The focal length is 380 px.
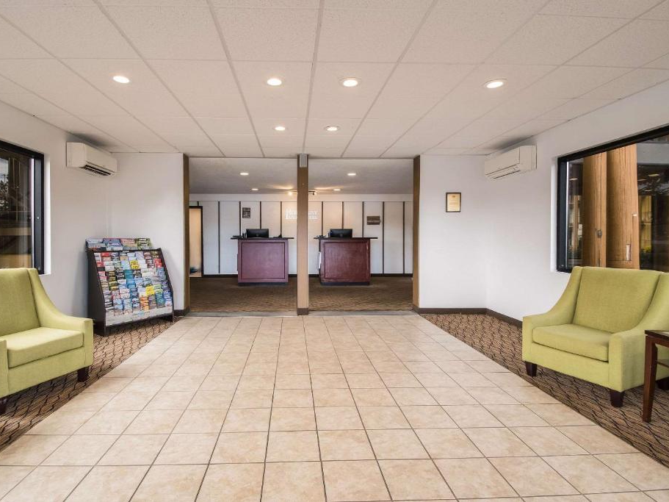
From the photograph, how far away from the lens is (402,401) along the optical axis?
3.22 metres

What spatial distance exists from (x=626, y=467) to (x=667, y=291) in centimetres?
185

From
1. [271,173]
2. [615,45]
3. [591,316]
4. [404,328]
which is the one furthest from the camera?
[271,173]

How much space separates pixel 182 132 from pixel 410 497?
510cm

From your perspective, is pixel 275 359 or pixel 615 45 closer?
pixel 615 45

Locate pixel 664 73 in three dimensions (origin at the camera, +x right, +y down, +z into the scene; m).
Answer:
(2.97, -1.60, 3.54)

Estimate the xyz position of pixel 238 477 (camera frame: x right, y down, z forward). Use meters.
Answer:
(-0.56, 1.30, 2.16)

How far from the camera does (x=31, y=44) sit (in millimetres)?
2865

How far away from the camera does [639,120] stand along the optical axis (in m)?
4.01

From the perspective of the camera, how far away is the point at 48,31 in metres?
2.70

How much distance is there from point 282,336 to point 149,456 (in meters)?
3.01

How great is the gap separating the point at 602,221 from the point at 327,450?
5.02 metres

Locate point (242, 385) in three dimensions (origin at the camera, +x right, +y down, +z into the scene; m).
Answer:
(-0.86, 1.25, 3.52)

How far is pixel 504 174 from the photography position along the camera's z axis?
6116 mm

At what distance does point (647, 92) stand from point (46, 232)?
7.17 m

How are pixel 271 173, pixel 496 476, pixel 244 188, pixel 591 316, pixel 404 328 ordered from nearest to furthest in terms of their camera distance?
pixel 496 476, pixel 591 316, pixel 404 328, pixel 271 173, pixel 244 188

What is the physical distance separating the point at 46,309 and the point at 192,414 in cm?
206

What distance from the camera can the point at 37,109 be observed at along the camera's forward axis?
4317 mm

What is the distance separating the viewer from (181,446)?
2.47m

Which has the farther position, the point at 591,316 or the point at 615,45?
the point at 591,316

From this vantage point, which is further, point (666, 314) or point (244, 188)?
point (244, 188)

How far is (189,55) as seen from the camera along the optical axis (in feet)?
10.1

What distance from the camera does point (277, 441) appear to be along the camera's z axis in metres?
2.56
